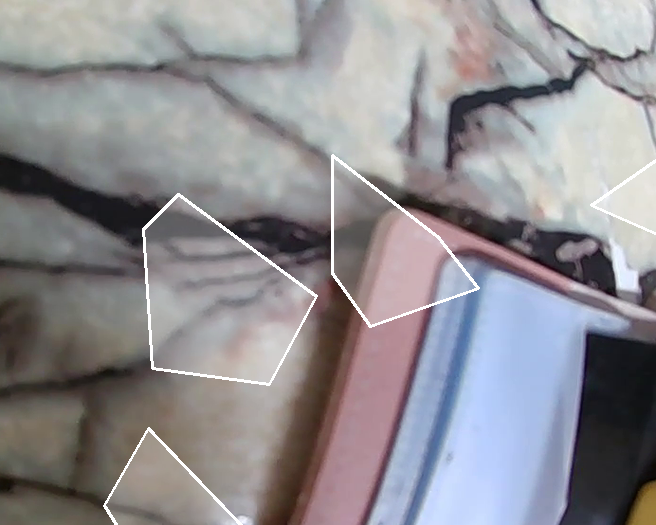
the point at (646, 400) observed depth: 13.3 cm
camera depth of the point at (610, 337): 12.6 cm
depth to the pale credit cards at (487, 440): 10.7 cm
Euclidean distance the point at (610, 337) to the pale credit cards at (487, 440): 4.2 cm
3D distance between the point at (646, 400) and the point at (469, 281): 6.9 cm
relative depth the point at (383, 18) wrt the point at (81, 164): 2.4 cm
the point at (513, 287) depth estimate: 10.6 cm
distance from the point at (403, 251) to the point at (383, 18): 3.7 cm
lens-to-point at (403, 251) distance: 9.5 cm
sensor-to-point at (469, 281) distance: 10.1 cm
